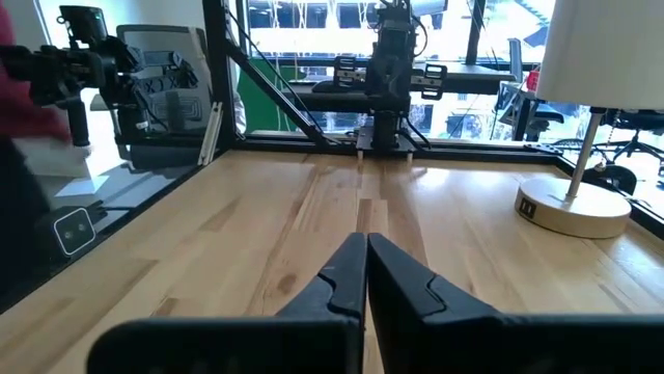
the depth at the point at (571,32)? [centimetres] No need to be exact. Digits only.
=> 39
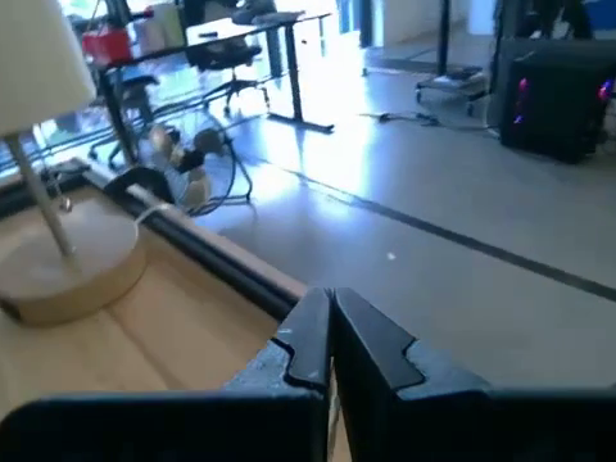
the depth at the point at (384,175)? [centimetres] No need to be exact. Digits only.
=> 246
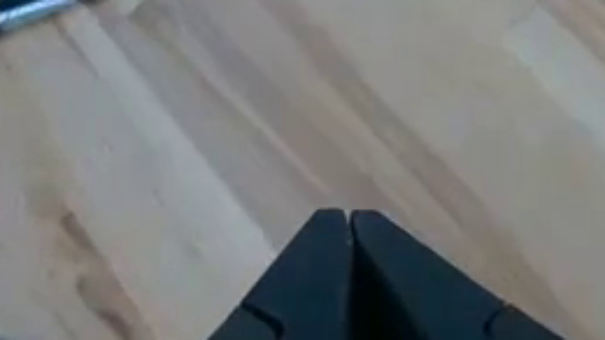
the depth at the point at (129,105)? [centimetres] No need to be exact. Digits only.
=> 24
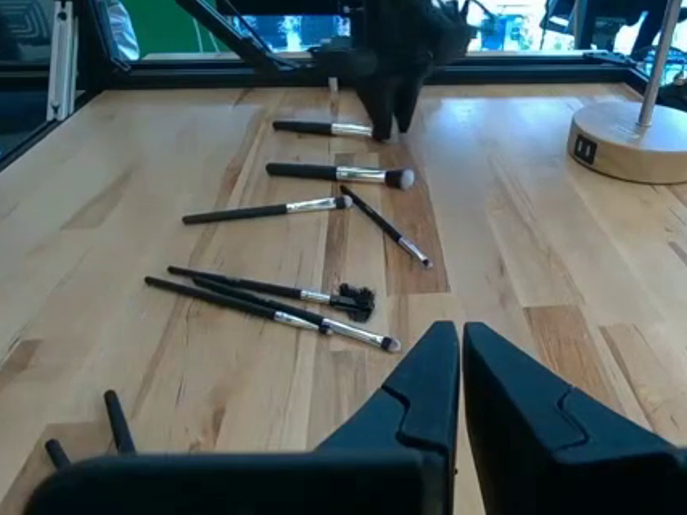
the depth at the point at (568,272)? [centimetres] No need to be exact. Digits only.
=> 36
